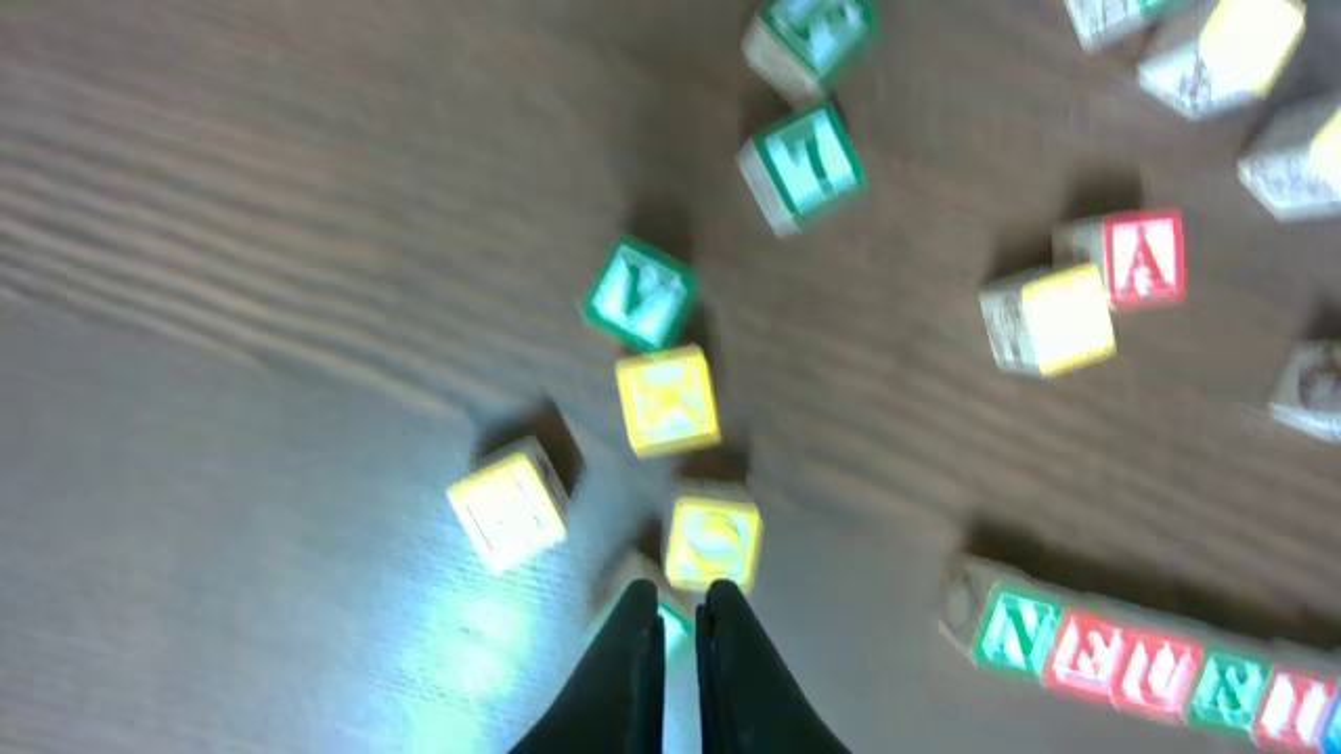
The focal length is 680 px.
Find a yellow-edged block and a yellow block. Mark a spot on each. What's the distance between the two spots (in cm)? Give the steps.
Yellow-edged block: pixel (715, 524), depth ≈ 23.6 cm
Yellow block: pixel (663, 378), depth ≈ 22.9 cm
Difference across the image ≈ 5.4 cm
Depth difference = 23.6 - 22.9 = 0.7 cm
Total distance = √(difference across the image² + depth difference²) = √(5.4² + 0.7²) = 5.4 cm
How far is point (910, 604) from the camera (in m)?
0.278
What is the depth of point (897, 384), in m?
0.268
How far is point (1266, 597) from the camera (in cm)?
29.1
